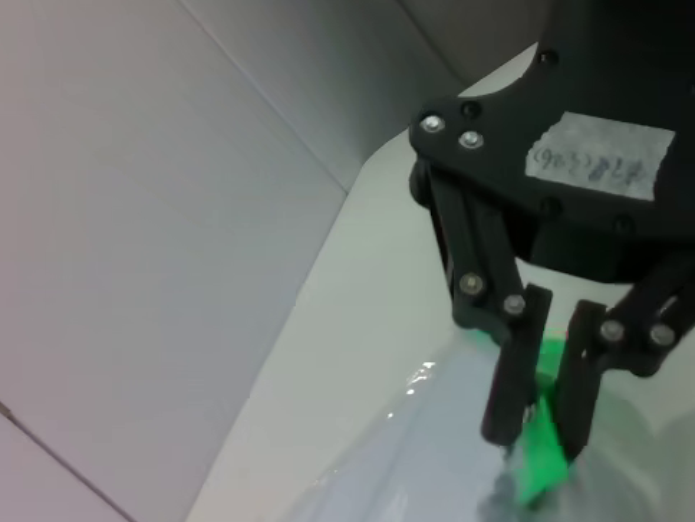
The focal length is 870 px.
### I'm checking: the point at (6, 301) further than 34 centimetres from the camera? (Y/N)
Y

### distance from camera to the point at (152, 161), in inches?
~24.6 inches

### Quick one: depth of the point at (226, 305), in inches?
~24.6 inches

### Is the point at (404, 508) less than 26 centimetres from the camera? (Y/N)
N

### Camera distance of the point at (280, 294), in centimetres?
~67.5 centimetres

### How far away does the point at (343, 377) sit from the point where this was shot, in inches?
~20.4 inches

